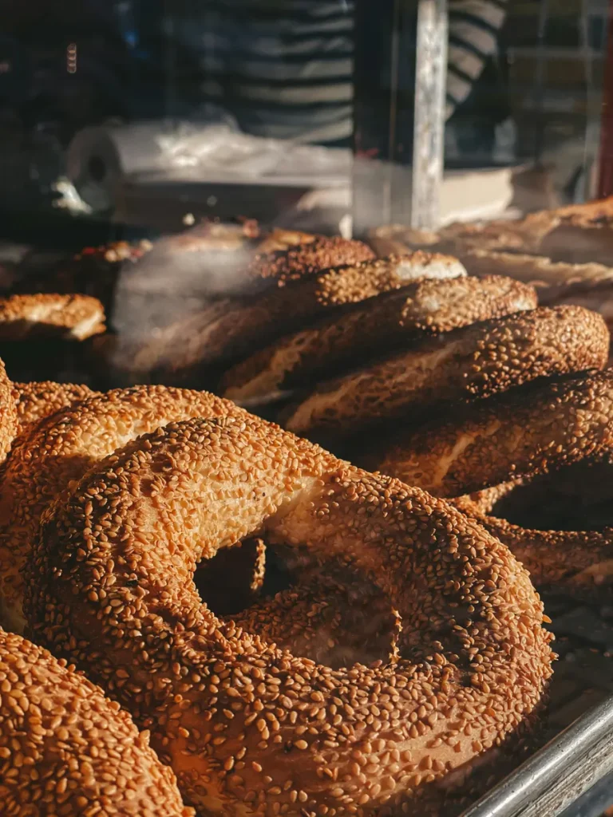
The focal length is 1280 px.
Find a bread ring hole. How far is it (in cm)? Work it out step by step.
Location: (302, 604)
Opposite edges: (199, 565), (399, 641)
Span in the image = sqrt((399 - 199)^2 + (641 - 565)^2) = 214 px
Physical span: about 5.0 cm
Distance from the camera = focal length * physical span / span in the image = 1280 * 5.0 / 214 = 29.9 cm
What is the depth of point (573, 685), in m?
0.272
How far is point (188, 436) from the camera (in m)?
0.294
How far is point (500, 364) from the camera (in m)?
0.332
